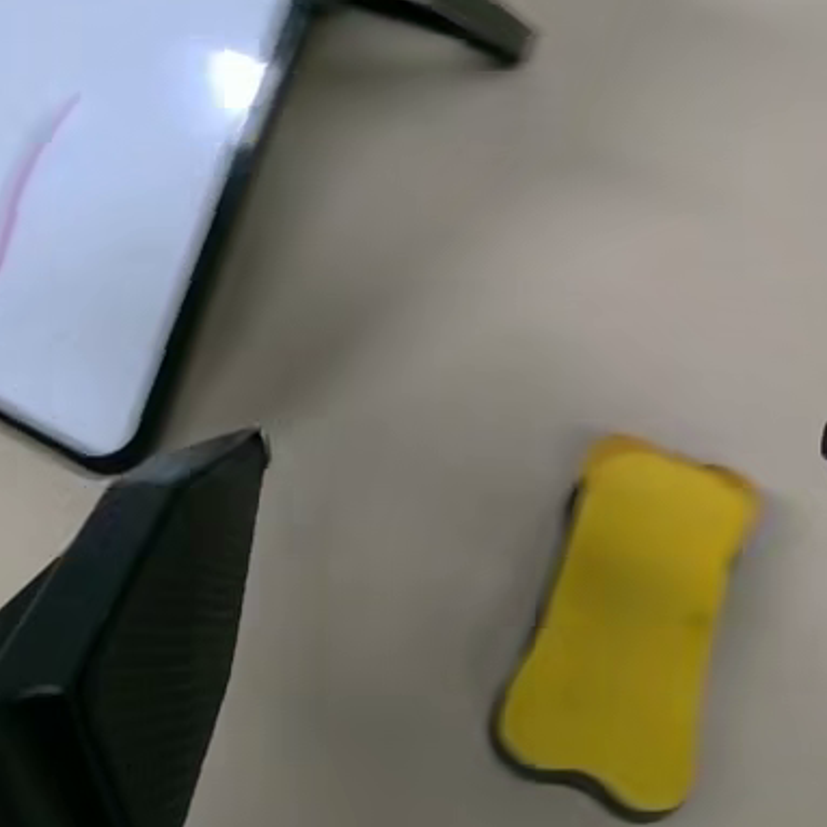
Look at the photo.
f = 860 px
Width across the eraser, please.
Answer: approx. 0.032 meters
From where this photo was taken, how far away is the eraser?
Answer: approx. 0.158 meters
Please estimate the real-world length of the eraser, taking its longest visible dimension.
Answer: approx. 0.065 meters
